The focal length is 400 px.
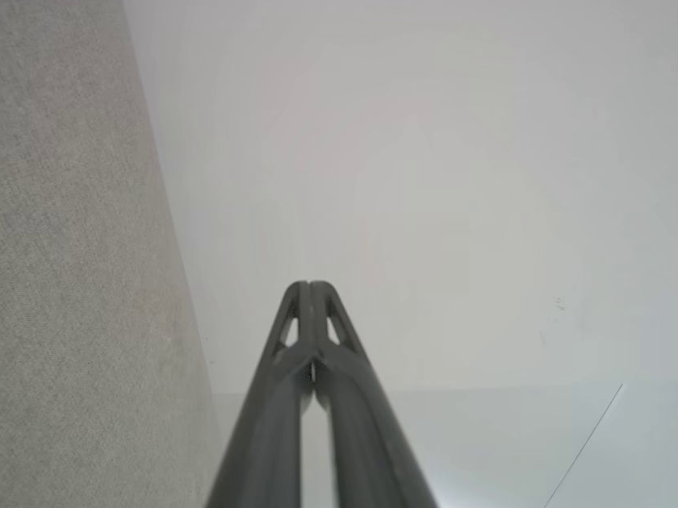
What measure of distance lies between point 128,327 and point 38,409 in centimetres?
8.3

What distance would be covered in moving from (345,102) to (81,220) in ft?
1.185

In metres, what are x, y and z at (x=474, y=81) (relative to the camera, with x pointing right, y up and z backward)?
(0.166, 0.214, -0.487)

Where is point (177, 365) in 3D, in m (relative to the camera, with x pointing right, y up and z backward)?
(-0.144, -0.100, -0.352)

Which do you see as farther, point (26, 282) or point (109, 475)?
point (109, 475)

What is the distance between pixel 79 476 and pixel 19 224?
14.6cm

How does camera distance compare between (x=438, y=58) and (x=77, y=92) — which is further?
(x=438, y=58)

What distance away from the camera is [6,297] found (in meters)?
0.172

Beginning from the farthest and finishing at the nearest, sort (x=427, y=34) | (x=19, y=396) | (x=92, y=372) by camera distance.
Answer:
(x=427, y=34), (x=92, y=372), (x=19, y=396)

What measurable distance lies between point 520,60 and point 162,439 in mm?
551

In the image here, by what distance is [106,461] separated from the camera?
243 millimetres

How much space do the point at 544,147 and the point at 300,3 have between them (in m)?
0.360

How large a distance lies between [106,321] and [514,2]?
0.520 m

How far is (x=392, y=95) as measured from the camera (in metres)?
0.494

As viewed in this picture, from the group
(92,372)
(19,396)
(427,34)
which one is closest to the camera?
(19,396)

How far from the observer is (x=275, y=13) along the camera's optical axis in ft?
1.463

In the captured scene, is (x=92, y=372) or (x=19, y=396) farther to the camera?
(x=92, y=372)

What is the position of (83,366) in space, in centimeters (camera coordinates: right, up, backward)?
(-14.8, -6.5, -22.3)

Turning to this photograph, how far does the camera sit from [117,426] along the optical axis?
254mm

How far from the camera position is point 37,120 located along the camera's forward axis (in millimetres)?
190

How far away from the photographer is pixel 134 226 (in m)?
0.284

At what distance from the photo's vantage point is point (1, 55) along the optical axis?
0.547 ft

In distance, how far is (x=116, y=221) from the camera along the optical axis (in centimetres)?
26.0
